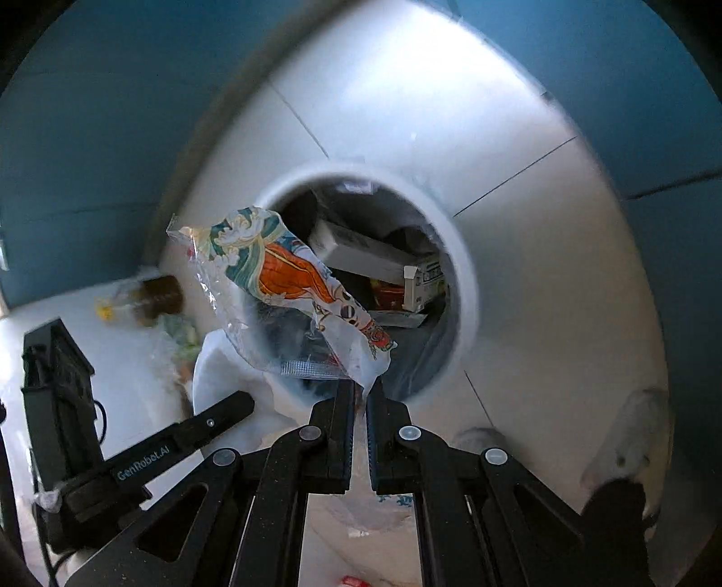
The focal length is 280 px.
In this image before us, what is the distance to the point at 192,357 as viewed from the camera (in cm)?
69.7

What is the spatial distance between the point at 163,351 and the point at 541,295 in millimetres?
934

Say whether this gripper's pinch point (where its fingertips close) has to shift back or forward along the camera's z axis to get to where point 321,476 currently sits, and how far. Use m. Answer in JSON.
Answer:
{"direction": "back", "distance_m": 0.068}

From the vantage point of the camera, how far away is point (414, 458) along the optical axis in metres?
0.068

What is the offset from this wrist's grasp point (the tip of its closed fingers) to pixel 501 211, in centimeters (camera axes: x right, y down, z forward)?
(18.2, -16.2, 17.9)

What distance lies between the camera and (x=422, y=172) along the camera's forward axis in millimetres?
339

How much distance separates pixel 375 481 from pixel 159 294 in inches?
36.04

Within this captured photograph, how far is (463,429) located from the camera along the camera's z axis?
39.9 cm

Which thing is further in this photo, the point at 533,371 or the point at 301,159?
the point at 301,159

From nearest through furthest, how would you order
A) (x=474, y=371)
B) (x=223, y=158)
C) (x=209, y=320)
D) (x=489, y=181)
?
(x=489, y=181), (x=474, y=371), (x=223, y=158), (x=209, y=320)

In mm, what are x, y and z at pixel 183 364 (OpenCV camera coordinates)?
(-529, 168, 701)

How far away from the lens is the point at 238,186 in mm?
482

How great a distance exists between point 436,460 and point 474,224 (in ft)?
1.086

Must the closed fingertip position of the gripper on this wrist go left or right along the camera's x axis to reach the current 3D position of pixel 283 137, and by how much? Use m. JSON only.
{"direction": "left", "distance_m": 0.137}

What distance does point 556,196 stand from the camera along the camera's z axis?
0.879ft

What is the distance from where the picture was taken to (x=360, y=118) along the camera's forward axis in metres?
0.352

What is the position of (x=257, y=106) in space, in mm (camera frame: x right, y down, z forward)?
(-204, -406, 420)

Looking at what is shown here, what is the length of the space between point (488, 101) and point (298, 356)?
39.5cm

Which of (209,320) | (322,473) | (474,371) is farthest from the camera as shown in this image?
(209,320)

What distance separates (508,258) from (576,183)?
149 mm

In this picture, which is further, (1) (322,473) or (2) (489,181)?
(2) (489,181)

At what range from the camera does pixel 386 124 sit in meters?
0.339

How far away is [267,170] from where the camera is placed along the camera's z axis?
44.3cm

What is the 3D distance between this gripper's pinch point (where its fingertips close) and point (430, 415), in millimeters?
341

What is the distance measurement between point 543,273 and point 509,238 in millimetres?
65

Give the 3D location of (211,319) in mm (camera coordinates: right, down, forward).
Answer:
(-378, 29, 640)

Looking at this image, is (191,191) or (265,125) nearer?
(265,125)
